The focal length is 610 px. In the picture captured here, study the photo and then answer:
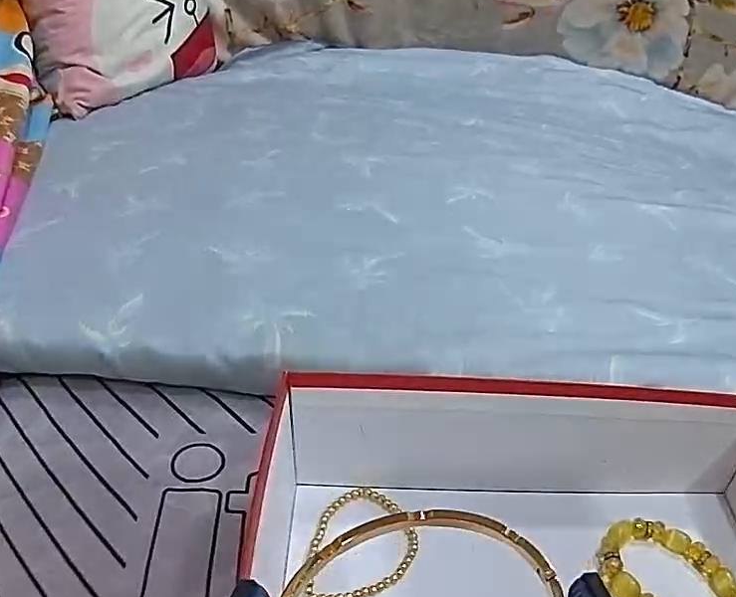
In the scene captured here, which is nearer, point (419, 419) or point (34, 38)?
point (419, 419)

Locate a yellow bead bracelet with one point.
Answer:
(678, 589)

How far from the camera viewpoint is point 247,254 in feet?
1.24

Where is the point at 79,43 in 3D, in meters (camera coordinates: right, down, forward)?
(-0.360, -0.338, 0.668)

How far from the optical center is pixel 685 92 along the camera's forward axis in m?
0.95

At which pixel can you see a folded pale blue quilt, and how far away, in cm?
(513, 229), 43.6 cm

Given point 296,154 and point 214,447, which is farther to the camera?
point 296,154

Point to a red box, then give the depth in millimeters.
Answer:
(513, 394), 242 millimeters

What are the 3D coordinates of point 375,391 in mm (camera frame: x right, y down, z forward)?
(3, 37, 242)

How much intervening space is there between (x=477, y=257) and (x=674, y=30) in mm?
790

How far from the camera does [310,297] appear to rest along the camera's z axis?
0.34 meters

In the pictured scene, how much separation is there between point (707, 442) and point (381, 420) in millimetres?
155

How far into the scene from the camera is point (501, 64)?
922 mm

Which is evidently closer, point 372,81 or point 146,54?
point 146,54

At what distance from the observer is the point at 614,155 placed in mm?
649

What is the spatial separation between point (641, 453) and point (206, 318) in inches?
8.97

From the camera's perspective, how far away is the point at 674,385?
11.40 inches

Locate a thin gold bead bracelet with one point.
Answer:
(365, 547)

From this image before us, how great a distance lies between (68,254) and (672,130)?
0.79 metres

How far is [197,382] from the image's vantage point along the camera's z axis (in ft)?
1.01

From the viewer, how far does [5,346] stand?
0.31 m
